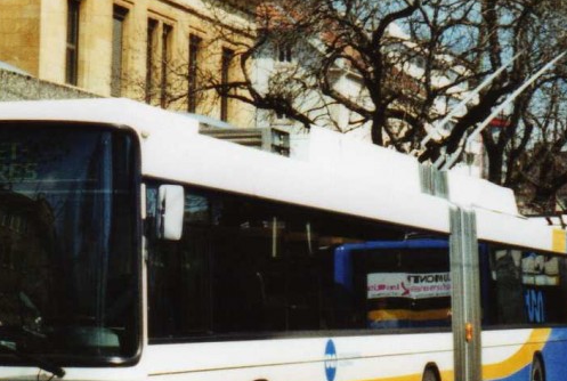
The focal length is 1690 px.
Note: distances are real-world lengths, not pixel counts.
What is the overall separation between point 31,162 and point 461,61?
84.6 feet

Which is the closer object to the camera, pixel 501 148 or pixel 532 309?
pixel 532 309

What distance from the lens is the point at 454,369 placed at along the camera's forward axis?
728 inches

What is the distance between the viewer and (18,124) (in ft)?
34.3

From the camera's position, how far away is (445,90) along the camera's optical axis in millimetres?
35040

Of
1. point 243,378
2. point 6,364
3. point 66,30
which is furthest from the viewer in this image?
point 66,30

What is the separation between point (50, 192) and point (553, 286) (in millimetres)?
14641

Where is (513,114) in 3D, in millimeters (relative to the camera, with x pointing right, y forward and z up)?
(5181, 38767, 1713)

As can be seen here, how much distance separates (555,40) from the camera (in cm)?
3551

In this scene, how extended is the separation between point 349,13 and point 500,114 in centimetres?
609

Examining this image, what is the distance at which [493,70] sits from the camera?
36.8 meters

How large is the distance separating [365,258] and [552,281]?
9.05 metres

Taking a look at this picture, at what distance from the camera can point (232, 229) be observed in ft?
39.7

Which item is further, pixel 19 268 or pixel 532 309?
pixel 532 309

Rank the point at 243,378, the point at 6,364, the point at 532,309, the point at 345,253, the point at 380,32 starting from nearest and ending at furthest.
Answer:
1. the point at 6,364
2. the point at 243,378
3. the point at 345,253
4. the point at 532,309
5. the point at 380,32

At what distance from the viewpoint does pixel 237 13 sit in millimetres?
39922

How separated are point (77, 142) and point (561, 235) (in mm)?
15266

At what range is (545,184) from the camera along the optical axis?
139 feet

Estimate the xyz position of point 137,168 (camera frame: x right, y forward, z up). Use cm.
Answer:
(-90, 1040, 14)

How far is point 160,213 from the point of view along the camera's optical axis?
411 inches

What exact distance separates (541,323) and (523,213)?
5.29 feet

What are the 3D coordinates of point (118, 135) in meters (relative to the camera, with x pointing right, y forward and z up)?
(-1.02, 10.42, 0.34)
